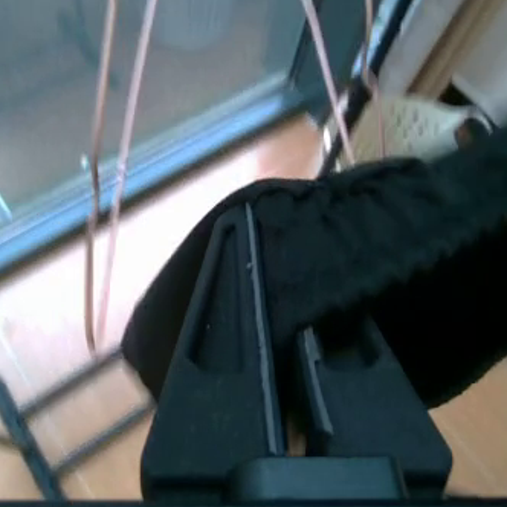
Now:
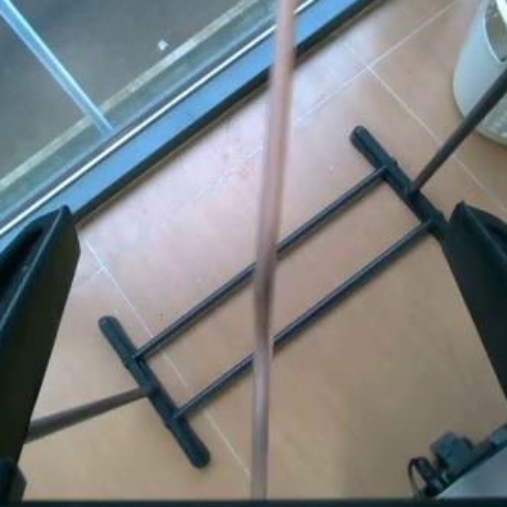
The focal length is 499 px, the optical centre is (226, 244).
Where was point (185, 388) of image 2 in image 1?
[60, 448]
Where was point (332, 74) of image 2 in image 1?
[217, 186]
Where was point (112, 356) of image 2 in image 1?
out of view
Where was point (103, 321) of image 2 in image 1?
out of view
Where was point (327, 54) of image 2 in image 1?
[215, 171]
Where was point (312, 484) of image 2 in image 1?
out of view
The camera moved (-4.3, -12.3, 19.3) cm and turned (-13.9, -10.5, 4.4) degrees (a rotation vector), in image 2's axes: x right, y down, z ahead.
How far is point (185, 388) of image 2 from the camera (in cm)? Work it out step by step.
Same point in image 1: (60, 448)
Lens distortion: small
Without the rotation = (60, 448) rotated by (13.9, 10.5, -4.4) degrees = (174, 319)
Shift in y = 319 - 388 = -69 px
Pixels from centre = 319 - 244 = 75 px
Depth = (focal length * move down - pixels from centre * move ahead) / shift = (499 * (-12.3) - 75 * 19.3) / (-69) = (-6137.7 - 1447.5) / (-69) = -7585.2 / (-69) = 109.9 cm
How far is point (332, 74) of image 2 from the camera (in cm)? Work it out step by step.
Same point in image 1: (217, 186)
Lens distortion: small
Without the rotation = (217, 186) rotated by (13.9, 10.5, -4.4) degrees = (302, 52)
Shift in x = 302 - 332 = -30 px
Pixels from centre = 302 - 226 = 76 px
Depth = (focal length * move right - pixels from centre * move ahead) / shift = (499 * (-4.3) - 76 * 19.3) / (-30) = (-2145.7 - 1466.8) / (-30) = -3612.5 / (-30) = 120.4 cm
